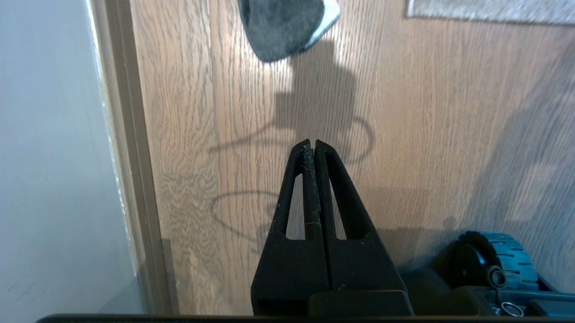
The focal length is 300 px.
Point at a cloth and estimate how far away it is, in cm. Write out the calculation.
Location: (281, 26)
Opposite edges: (244, 31), (326, 31)
Apparent span = 326 − 244 = 82 px
Physical span ≈ 11.8 cm
Depth = focal length × physical span ÷ apparent span = 300 × 11.8 ÷ 82 = 43.2 cm
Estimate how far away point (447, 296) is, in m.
0.403
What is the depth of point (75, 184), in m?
0.368
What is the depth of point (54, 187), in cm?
33.4
